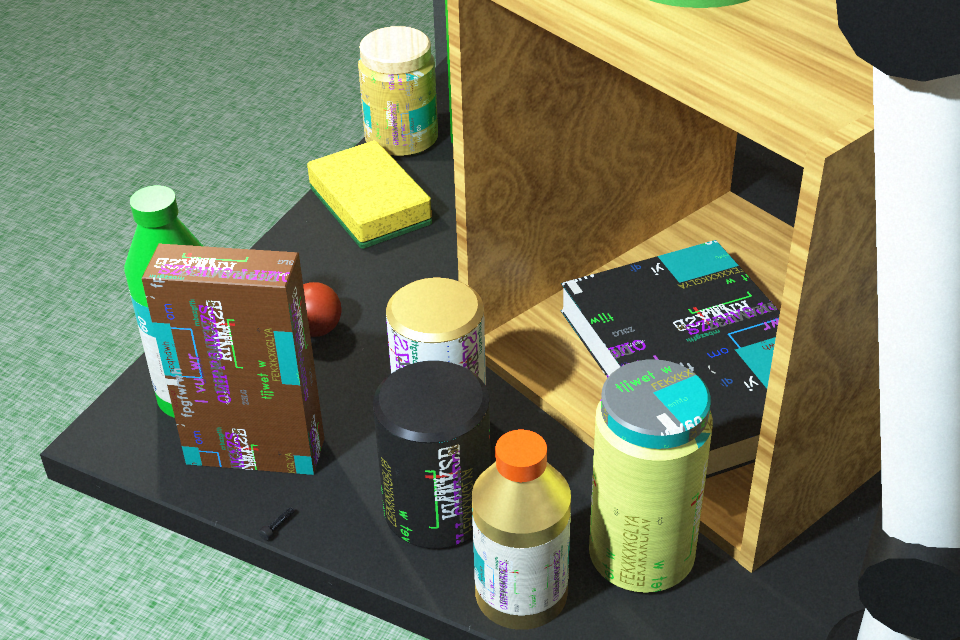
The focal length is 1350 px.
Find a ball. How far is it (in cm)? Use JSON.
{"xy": [321, 308], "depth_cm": 103.8}
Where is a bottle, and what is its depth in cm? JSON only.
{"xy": [521, 534], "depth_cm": 79.1}
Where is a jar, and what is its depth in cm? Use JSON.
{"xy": [649, 474], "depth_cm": 79.2}
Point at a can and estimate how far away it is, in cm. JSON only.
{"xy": [431, 450], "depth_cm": 83.5}
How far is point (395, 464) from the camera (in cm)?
85.5
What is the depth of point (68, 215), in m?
2.58
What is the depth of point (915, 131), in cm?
54.7
